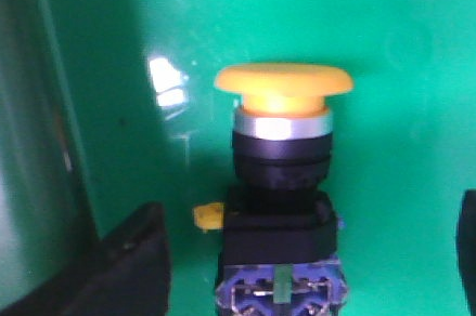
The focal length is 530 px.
Please say distance from gripper finger tip until the button located at (282, 213).
[A] 2.8 cm
[B] 1.7 cm
B
